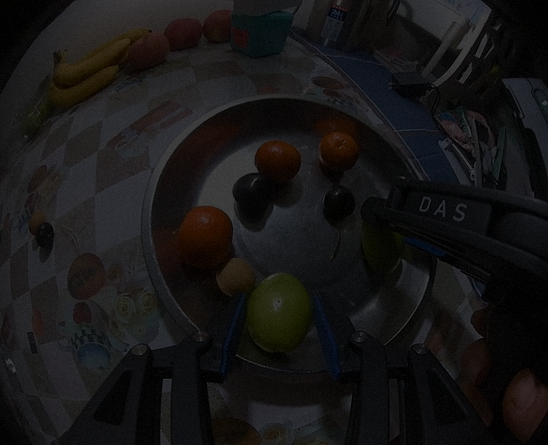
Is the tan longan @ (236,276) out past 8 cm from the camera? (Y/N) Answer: Y
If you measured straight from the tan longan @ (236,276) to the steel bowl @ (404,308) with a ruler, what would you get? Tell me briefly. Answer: Around 12.8 cm, point to point.
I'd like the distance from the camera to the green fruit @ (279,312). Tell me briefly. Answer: Looks like 10.7 cm.
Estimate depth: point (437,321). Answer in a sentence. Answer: The depth is 15.8 cm.
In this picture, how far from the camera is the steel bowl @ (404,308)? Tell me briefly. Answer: Around 13.6 cm.
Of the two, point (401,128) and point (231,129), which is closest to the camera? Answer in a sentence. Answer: It's point (231,129).
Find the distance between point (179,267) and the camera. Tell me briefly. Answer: Maybe 12.6 cm.
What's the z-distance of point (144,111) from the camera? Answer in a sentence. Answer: That's 17.7 cm.
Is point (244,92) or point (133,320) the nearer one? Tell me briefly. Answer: Point (133,320), by the look of it.
